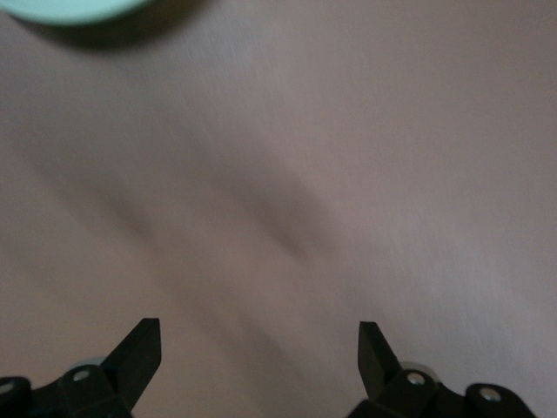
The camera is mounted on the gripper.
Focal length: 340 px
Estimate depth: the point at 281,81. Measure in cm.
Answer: 21.1 centimeters
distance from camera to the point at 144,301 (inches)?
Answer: 9.5 inches
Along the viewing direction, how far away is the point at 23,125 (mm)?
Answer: 230 millimeters
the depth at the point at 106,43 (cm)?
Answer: 21.7 centimeters
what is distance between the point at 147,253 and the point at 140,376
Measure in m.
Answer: 0.118 meters
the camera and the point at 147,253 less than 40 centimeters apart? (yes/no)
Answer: yes
